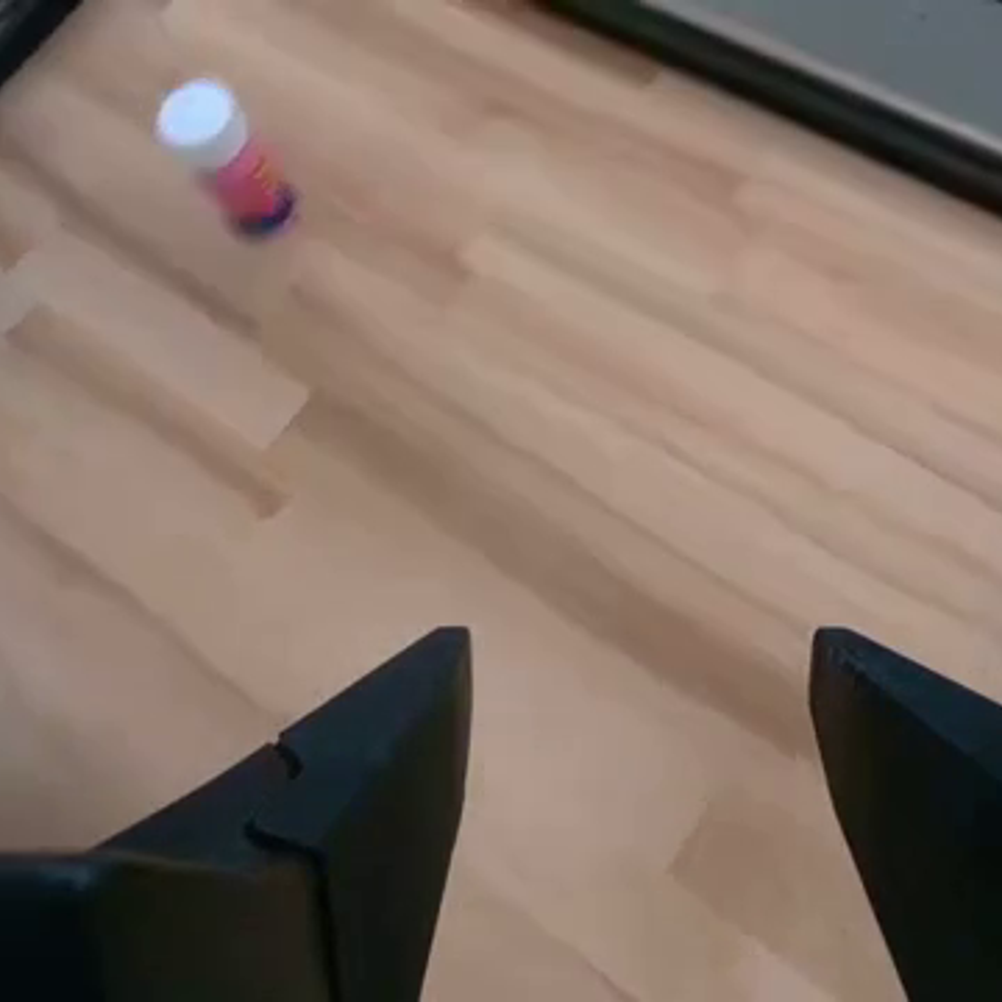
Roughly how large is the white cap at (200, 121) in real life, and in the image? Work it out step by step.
Real size ≈ 4.2 cm
Edge pixels: (171, 92), (234, 155)
Size in pixels = √((234 − 171)² + (155 − 92)²) = 89 px
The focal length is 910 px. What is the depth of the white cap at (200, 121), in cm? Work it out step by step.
Distance from the camera = focal length × real size / size in pixels = 910 × 4.2 / 89 = 42.9 cm
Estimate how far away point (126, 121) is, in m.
0.535
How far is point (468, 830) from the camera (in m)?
0.384
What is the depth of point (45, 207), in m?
0.523
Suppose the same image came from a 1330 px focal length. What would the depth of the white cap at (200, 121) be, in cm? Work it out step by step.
Distance from the camera = focal length × real size / size in pixels = 1330 × 4.2 / 89 = 62.8 cm
